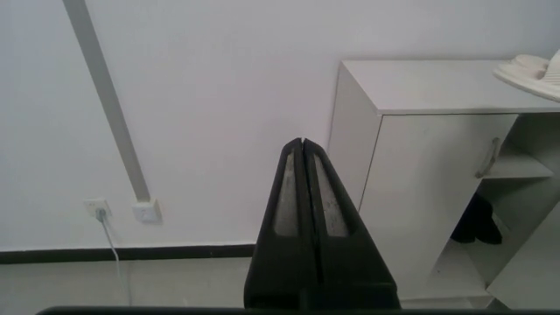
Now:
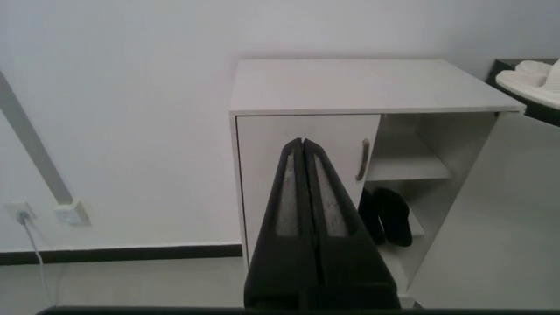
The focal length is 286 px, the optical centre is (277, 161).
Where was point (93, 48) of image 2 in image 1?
[199, 47]
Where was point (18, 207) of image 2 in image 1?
[98, 205]
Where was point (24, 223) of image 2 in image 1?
[102, 220]
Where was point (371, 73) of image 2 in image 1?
[482, 73]
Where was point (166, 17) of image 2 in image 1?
[276, 17]
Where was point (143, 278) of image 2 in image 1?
[212, 276]
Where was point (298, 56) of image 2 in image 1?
[396, 56]
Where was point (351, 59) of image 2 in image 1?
[449, 60]
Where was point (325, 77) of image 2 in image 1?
[443, 77]
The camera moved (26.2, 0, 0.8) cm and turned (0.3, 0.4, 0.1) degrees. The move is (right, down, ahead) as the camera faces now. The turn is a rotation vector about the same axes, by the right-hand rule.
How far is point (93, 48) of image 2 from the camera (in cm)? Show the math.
Same point in image 1: (199, 47)
Lens distortion: small
With the camera's turn undone = (199, 47) rotated by (-0.3, -0.4, -0.1) degrees = (197, 49)
Parallax in x = 197 - 93 = 104 px
Pixels from centre = 197 - 277 = -80 px
Depth = (focal length · move right - pixels from centre · move ahead) / parallax = (286 · 26.2 - (-80) · 0.8) / 104 = (7493.2 - (-64)) / 104 = 7557.2 / 104 = 72.7 cm
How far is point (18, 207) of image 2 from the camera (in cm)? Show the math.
Same point in image 1: (98, 205)
Lens distortion: small
With the camera's turn undone = (98, 205) rotated by (-0.3, -0.4, -0.1) degrees = (95, 207)
Parallax in x = 95 - 18 = 77 px
Pixels from centre = 95 - 277 = -182 px
Depth = (focal length · move right - pixels from centre · move ahead) / parallax = (286 · 26.2 - (-182) · 0.8) / 77 = (7493.2 - (-145.6)) / 77 = 7638.8 / 77 = 99.2 cm
